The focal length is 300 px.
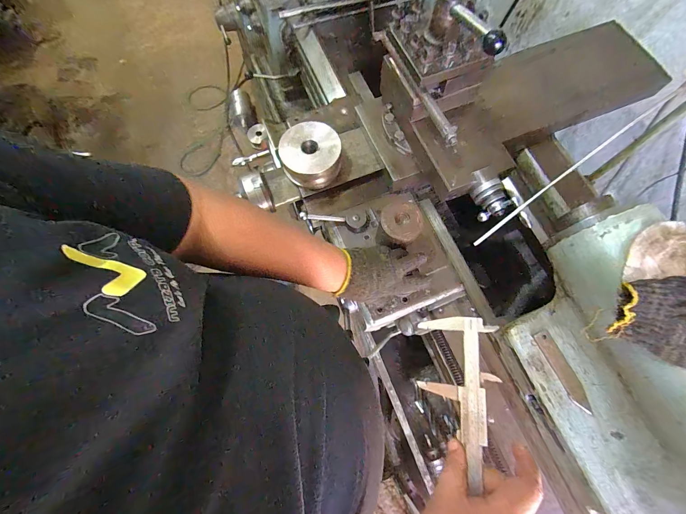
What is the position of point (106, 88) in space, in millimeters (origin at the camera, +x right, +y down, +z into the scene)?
(-1331, -950, 1682)

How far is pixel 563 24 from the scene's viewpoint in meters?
0.970

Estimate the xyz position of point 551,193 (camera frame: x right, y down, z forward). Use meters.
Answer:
(0.449, -0.136, 0.643)

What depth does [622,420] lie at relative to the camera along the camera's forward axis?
17.59 inches

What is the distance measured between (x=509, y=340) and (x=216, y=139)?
1.632 metres

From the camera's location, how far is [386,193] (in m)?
0.651

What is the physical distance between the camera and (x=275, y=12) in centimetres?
89.9

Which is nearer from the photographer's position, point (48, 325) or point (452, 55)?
point (48, 325)

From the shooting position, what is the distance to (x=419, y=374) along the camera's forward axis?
0.897 m

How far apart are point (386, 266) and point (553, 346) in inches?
12.56

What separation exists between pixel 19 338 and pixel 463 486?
34.2cm

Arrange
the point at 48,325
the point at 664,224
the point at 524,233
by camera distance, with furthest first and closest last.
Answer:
the point at 524,233
the point at 664,224
the point at 48,325

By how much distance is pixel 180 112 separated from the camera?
5.289ft

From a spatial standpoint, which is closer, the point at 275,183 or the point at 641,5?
the point at 275,183

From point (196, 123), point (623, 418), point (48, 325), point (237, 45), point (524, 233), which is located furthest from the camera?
point (196, 123)

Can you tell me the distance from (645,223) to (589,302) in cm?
12.0

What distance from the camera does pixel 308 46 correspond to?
819mm

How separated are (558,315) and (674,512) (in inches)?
10.74

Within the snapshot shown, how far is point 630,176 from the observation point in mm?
902

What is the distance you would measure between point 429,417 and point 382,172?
686 mm

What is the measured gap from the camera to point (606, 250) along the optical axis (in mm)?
379

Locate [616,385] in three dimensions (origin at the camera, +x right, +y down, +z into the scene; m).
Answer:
(0.407, 0.191, 0.445)

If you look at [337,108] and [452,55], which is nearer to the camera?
[452,55]
